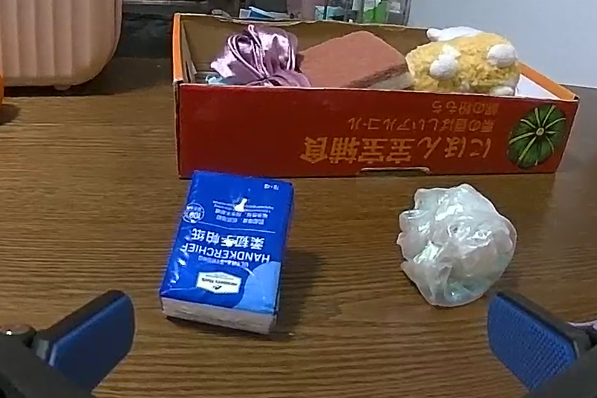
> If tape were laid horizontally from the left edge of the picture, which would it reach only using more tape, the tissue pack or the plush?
the plush
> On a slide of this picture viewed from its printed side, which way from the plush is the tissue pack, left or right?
left
